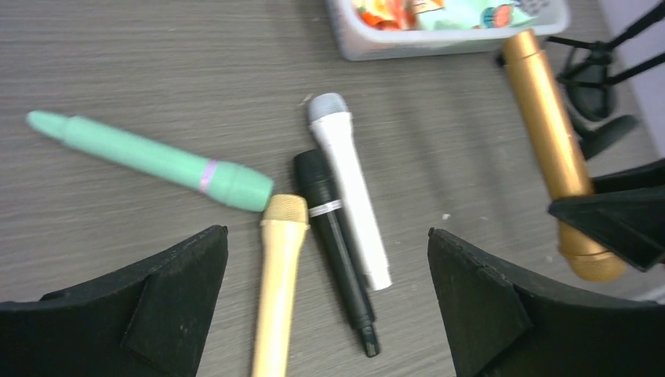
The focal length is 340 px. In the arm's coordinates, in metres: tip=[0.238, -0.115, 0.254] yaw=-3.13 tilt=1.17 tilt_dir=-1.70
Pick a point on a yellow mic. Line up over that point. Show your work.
Yellow mic: at (278, 275)
Going straight down, the gripper lands at: (263, 262)
Error right in the picture ≈ 0.016 m
Error up in the picture ≈ -0.012 m
Picture right, in the arm's axes = (cos(yaw), sin(yaw)) = (cos(-3.13), sin(-3.13)) = (-1.000, -0.012)
Picture up, in the arm's axes = (-sin(yaw), cos(yaw)) = (0.012, -1.000)
Move = error right × picture right + error up × picture up = 0.016 × (-1.000, -0.012) + (-0.012) × (0.012, -1.000) = (-0.016, 0.012) m
New position = tip + move = (0.238, -0.115) + (-0.016, 0.012) = (0.222, -0.103) m
Distance to move = √((-0.016)² + 0.012²) = 0.02000 m
Lined up before the move (within 0.02 m)? 0.02000 ≥ 0.02, so no
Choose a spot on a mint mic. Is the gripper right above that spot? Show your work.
Mint mic: at (150, 157)
Going straight down, the gripper lands at: (263, 262)
Error right in the picture ≈ -0.116 m
Error up in the picture ≈ 0.096 m
Picture right, in the arm's axes = (cos(yaw), sin(yaw)) = (cos(-3.13), sin(-3.13)) = (-1.000, -0.012)
Picture up, in the arm's axes = (-sin(yaw), cos(yaw)) = (0.012, -1.000)
Move = error right × picture right + error up × picture up = -0.116 × (-1.000, -0.012) + 0.096 × (0.012, -1.000) = (0.117, -0.095) m
New position = tip + move = (0.238, -0.115) + (0.117, -0.095) = (0.355, -0.210) m
Distance to move = √(0.117² + (-0.095)²) = 0.151 m
Lined up (within 0.02 m)? 0.151 ≥ 0.02, so no
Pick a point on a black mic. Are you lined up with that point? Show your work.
Black mic: at (332, 228)
Going straight down, the gripper lands at: (263, 262)
Error right in the picture ≈ 0.072 m
Error up in the picture ≈ 0.038 m
Picture right, in the arm's axes = (cos(yaw), sin(yaw)) = (cos(-3.13), sin(-3.13)) = (-1.000, -0.012)
Picture up, in the arm's axes = (-sin(yaw), cos(yaw)) = (0.012, -1.000)
Move = error right × picture right + error up × picture up = 0.072 × (-1.000, -0.012) + 0.038 × (0.012, -1.000) = (-0.072, -0.039) m
New position = tip + move = (0.238, -0.115) + (-0.072, -0.039) = (0.166, -0.154) m
Distance to move = √((-0.072)² + (-0.039)²) = 0.082 m
Lined up (within 0.02 m)? 0.082 ≥ 0.02, so no
